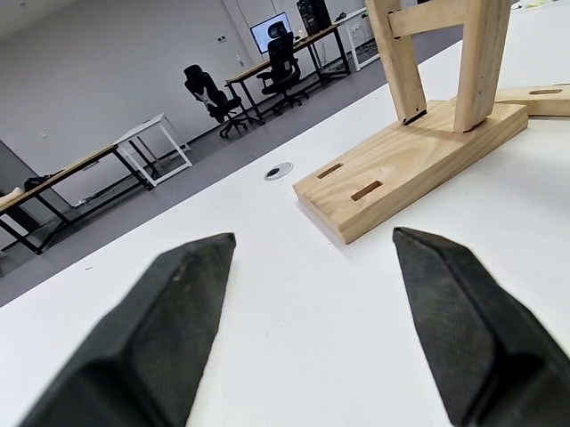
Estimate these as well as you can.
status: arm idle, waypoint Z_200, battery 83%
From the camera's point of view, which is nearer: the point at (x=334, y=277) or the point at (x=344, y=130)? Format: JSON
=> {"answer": "point at (x=334, y=277)"}
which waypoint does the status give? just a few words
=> Waypoint Z_200
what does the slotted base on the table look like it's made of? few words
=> Light-coloured wood
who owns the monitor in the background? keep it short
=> Can't tell from the photo
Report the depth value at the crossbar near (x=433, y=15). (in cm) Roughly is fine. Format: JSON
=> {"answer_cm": 24}
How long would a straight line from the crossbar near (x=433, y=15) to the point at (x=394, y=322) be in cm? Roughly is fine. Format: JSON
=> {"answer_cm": 27}
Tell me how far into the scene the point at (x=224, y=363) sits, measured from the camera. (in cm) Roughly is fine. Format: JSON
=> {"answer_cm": 21}
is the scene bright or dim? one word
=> Bright
